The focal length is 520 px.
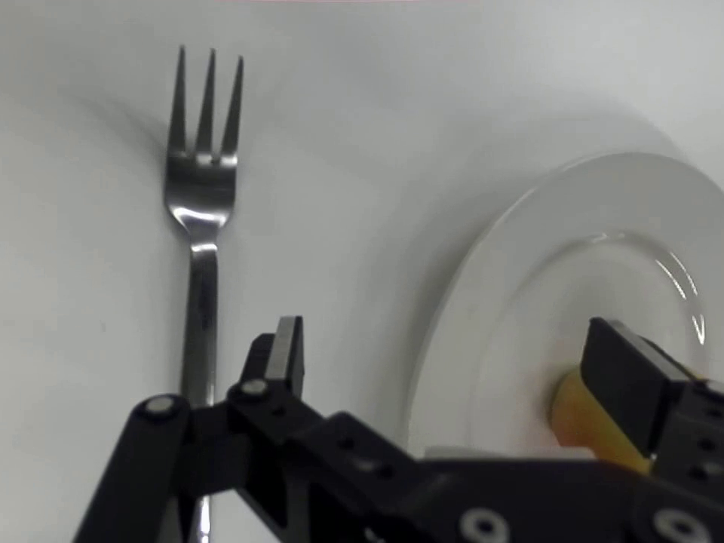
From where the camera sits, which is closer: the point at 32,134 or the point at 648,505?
the point at 648,505

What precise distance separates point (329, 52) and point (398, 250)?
88 mm

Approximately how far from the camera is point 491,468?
0.284 ft

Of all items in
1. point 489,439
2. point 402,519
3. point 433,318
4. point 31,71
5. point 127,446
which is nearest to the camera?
point 402,519

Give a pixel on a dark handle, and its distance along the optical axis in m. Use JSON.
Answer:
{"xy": [200, 301], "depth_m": 0.190}

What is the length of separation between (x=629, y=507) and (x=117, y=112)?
18.2cm

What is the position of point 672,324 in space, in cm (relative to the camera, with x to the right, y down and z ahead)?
(18.2, 3.1, 31.2)

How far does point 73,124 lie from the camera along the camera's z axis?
6.70 inches

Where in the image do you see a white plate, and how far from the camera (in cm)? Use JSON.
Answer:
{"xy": [460, 331], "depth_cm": 23.9}

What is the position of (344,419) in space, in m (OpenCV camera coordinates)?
(-0.003, 0.028, 0.096)

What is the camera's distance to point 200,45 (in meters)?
0.19

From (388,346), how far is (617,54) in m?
0.20

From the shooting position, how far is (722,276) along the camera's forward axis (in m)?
0.32

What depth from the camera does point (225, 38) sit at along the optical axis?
0.622 feet

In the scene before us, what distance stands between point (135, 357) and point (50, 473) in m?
0.05

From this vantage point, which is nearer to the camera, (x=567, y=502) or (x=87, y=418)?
(x=567, y=502)

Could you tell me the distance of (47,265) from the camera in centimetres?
17.0

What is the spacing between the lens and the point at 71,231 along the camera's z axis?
0.566ft

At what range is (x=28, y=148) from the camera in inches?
6.50
